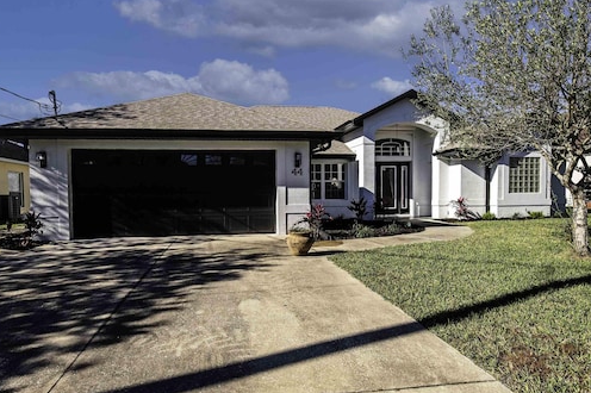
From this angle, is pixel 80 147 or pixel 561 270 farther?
pixel 80 147

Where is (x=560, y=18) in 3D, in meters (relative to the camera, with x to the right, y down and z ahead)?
(4.31, -2.90, 7.17)

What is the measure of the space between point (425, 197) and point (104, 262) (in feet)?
47.6

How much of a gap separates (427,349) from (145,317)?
10.6 ft

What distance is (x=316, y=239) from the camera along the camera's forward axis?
11.5 metres

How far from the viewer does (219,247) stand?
10316 mm

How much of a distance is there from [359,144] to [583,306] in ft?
40.3

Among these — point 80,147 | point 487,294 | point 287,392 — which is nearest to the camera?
point 287,392

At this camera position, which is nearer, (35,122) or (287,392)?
(287,392)

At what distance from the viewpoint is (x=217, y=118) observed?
12.7 meters

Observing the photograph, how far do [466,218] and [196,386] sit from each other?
53.3 feet

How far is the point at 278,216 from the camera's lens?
12822 millimetres

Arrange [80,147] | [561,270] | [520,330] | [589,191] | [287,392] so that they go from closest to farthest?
[287,392], [520,330], [561,270], [589,191], [80,147]

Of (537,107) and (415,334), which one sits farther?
(537,107)

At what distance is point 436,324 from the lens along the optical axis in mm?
4722

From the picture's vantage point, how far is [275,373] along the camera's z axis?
138 inches

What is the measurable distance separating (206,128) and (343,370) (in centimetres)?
930

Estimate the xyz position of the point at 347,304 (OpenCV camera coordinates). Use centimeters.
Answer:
(69, 145, 556)

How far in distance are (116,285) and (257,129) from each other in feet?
22.1

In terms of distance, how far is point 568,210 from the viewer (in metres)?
18.0

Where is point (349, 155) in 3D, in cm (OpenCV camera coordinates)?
(216, -165, 1694)

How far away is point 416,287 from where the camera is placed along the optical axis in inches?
247

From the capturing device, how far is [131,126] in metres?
11.3
